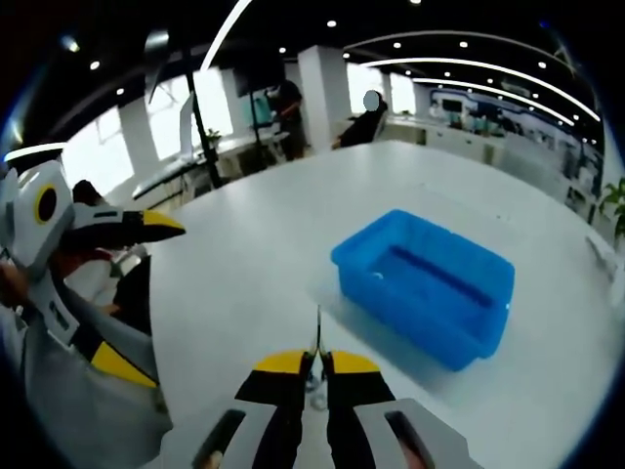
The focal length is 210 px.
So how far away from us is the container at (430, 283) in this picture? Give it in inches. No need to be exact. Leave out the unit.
8

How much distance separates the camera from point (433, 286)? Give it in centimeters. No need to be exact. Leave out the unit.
21

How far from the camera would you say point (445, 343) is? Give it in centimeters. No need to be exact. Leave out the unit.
13

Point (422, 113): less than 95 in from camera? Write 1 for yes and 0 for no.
0

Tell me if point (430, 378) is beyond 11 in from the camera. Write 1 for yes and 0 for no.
0

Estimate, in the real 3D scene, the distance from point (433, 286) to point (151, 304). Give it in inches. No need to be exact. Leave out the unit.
15

